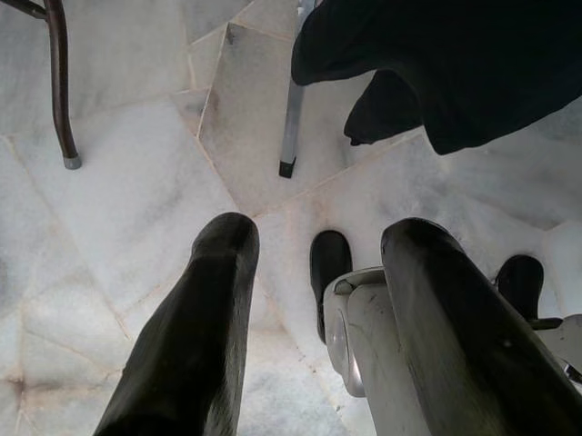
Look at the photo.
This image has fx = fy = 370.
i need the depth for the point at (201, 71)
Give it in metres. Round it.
0.64 m.
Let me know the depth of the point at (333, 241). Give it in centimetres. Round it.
62 cm.
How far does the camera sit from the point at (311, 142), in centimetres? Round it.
63 cm.
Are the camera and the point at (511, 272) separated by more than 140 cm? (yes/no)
No.
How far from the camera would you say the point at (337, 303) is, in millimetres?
335 mm.
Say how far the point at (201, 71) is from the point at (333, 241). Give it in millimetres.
370 mm.
